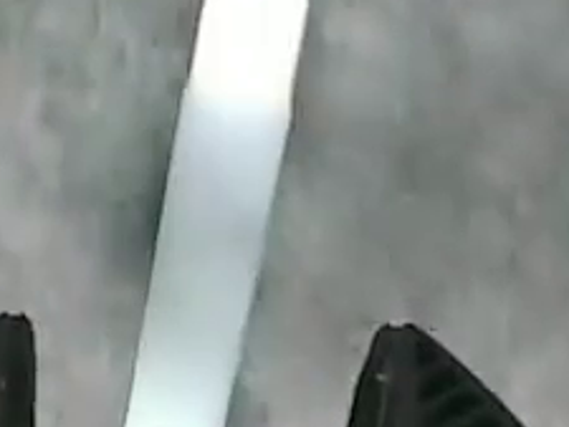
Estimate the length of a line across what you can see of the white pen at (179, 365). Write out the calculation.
Physical size ≈ 1.3 cm
Edges: (137, 358), (236, 375)
Size in the image = sqrt((236 - 137)^2 + (375 - 358)^2) = 100 px
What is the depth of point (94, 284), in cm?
13.9
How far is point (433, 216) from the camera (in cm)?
13.7
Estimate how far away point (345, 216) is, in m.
0.14
